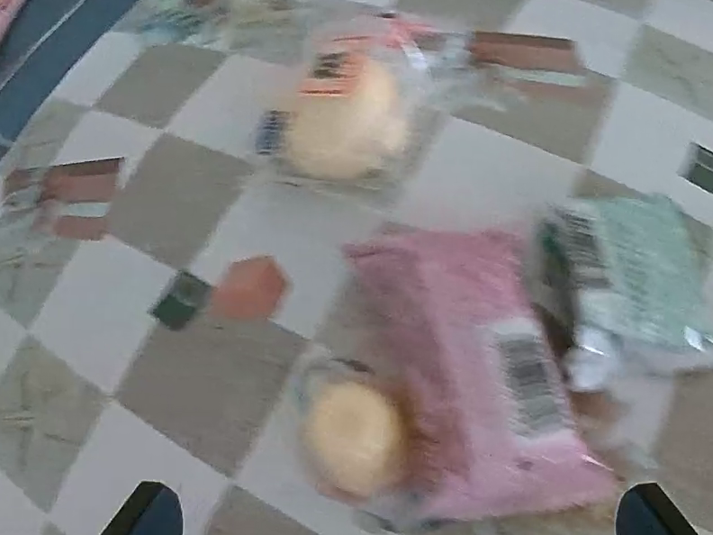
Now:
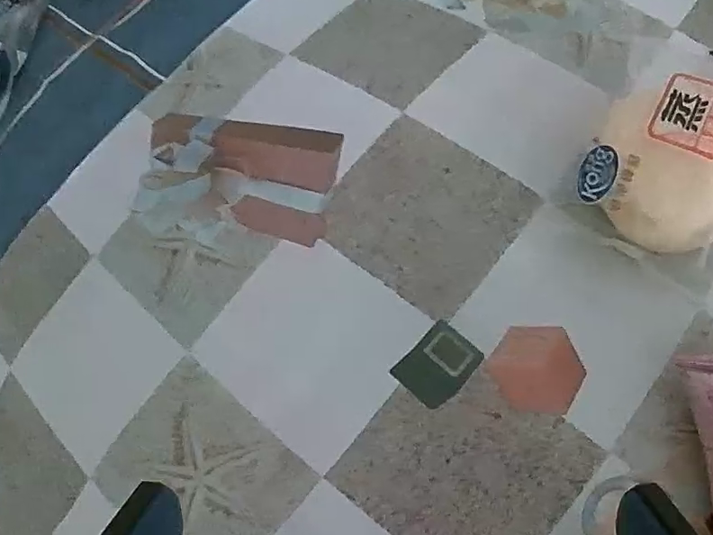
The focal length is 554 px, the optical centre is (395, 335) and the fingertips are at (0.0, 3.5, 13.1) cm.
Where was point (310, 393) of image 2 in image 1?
[100, 341]
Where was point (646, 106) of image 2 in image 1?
[305, 72]
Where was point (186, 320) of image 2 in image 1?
[26, 310]
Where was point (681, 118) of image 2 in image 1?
[325, 72]
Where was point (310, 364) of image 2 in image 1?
[100, 320]
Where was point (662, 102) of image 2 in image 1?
[313, 65]
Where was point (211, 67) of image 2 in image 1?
[42, 129]
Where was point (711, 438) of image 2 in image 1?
[380, 307]
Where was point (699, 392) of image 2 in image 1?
[361, 271]
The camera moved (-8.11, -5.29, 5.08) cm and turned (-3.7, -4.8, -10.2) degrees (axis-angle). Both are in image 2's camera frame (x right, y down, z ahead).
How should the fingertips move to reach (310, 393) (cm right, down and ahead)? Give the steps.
Match in image 1: (100, 341)
Lens distortion: too large to triangulate
Depth ~ 18.0 cm
Right of the camera = (x - centre x) * depth / focal length = (310 - 395) * 18.0 / 554 = -2.8 cm
Down from the camera = (y - centre y) * depth / focal length = (393 - 335) * 18.0 / 554 = 1.9 cm
Offset = (right, down, depth) - fingertips = (-2.8, 1.9, 18.0) - (0.0, 3.5, 13.1) = (-2.8, -1.6, 4.9) cm
If I closed now, would that point be between the fingertips? no
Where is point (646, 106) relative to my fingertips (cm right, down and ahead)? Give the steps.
Match in image 1: (305, 72)
Lens distortion: too large to triangulate
Depth ~ 15.5 cm
Right of the camera ~ 8.1 cm
Down from the camera ~ -7.4 cm
Offset = (right, down, depth) - fingertips = (8.1, -7.4, 15.5) - (0.0, 3.5, 13.1) = (8.1, -10.9, 2.4) cm
If I closed now, would that point be between the fingertips? no
